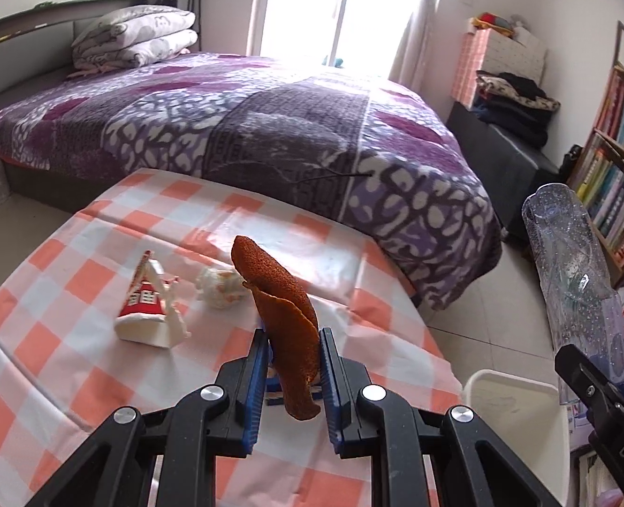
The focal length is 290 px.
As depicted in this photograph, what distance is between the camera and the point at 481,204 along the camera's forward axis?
1.505ft

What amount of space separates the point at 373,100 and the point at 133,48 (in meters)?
1.278

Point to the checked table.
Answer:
(41, 361)

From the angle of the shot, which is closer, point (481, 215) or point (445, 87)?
point (481, 215)

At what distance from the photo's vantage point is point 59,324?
0.747 feet

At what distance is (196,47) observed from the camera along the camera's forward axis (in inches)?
79.39

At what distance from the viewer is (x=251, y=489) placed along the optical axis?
0.571 ft

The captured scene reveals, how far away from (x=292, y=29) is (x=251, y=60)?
3.575 ft

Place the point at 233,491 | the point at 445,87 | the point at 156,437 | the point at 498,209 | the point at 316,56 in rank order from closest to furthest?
the point at 156,437
the point at 233,491
the point at 498,209
the point at 445,87
the point at 316,56

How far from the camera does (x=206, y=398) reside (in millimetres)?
69

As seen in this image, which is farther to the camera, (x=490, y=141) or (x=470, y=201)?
(x=490, y=141)

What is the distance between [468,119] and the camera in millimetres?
1605

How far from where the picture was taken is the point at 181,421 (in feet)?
0.190

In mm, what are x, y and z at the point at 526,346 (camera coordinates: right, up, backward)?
(675, -275, -682)

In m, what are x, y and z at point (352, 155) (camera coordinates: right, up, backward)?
(0.068, 0.165, -0.462)

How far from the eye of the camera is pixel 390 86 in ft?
4.223

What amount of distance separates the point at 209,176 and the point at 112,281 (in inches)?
10.72

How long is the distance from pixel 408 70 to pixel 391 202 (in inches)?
78.78
